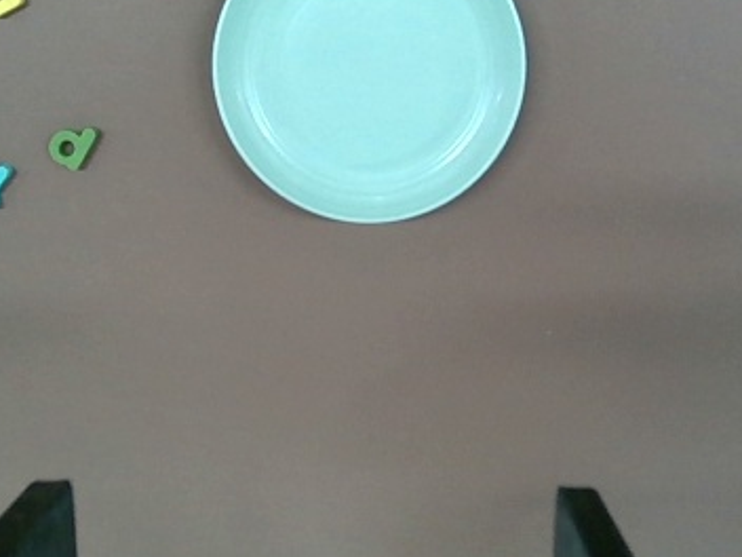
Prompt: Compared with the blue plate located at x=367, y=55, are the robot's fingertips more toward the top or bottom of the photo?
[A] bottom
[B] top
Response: A

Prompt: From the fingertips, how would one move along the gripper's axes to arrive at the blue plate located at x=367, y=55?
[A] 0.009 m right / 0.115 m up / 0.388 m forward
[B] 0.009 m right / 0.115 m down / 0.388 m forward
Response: A

